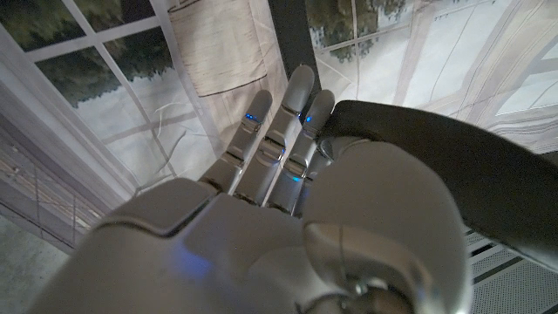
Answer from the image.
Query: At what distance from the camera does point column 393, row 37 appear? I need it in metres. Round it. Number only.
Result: 0.27
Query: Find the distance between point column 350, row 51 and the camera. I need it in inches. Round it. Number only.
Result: 11
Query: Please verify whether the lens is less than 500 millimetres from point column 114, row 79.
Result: Yes
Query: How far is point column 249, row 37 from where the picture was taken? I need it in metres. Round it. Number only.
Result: 0.27
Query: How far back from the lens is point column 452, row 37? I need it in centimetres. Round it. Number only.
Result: 28
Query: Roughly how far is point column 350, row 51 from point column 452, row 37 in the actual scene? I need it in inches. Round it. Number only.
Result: 6
